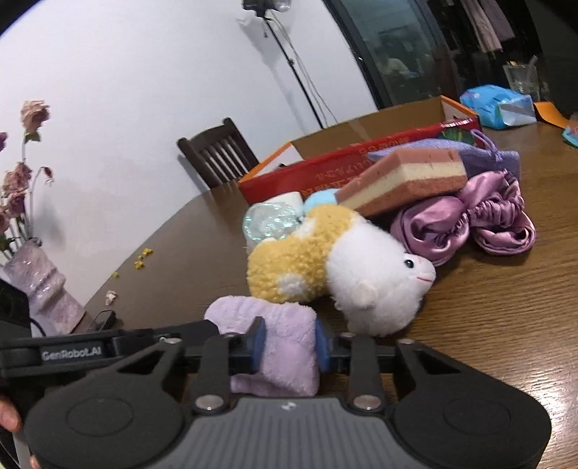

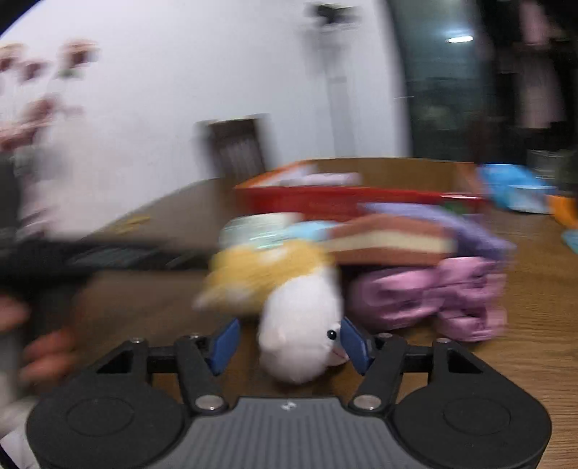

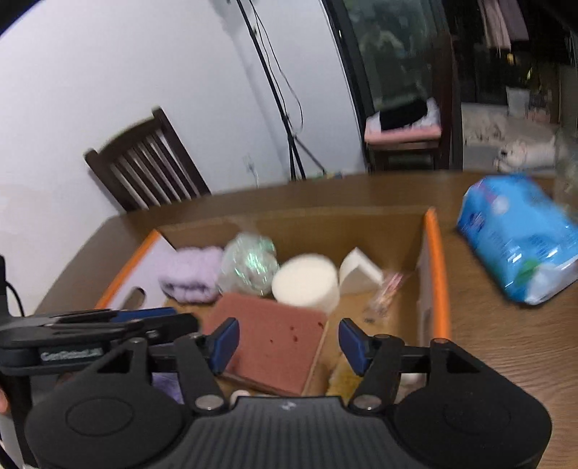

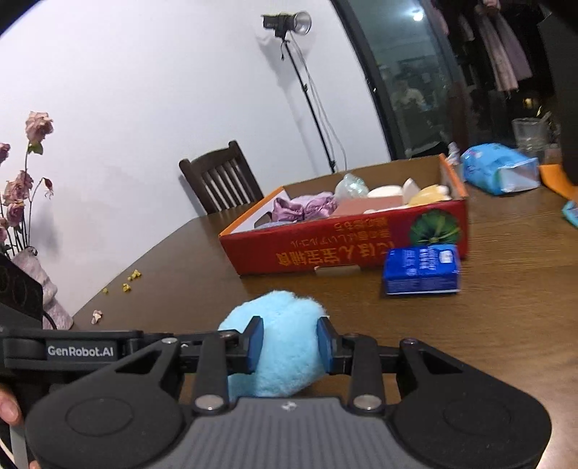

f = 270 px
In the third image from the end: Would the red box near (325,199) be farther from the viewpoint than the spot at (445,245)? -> yep
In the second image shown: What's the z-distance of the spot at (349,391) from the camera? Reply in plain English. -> From where the picture was taken, the spot at (349,391) is about 153 mm away.
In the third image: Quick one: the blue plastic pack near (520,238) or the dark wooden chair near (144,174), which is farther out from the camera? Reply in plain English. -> Between the dark wooden chair near (144,174) and the blue plastic pack near (520,238), the object deeper in the scene is the dark wooden chair.
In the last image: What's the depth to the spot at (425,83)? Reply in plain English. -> The range from the camera to the spot at (425,83) is 1401 mm.
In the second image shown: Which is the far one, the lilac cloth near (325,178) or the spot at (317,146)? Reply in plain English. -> Checking the lilac cloth near (325,178) against the spot at (317,146), the farther from the camera turns out to be the spot at (317,146).
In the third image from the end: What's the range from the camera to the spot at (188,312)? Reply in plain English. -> From where the picture was taken, the spot at (188,312) is about 254 mm away.
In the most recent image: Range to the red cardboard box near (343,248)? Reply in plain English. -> The distance between the lens and the red cardboard box near (343,248) is 304 mm.
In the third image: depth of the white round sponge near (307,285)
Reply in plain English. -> The camera is separated from the white round sponge near (307,285) by 231 mm.
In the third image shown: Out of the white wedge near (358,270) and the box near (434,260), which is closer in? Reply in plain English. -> Of the white wedge near (358,270) and the box near (434,260), nearest the camera position is the box.
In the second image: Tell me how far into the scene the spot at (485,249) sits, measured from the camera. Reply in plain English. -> The spot at (485,249) has a depth from the camera of 164 mm.
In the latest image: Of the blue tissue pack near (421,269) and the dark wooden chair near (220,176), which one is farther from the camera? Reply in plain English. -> Checking the dark wooden chair near (220,176) against the blue tissue pack near (421,269), the farther from the camera turns out to be the dark wooden chair.
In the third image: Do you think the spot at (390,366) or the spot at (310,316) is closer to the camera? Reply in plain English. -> For the spot at (390,366) versus the spot at (310,316), closer to the camera is the spot at (390,366).
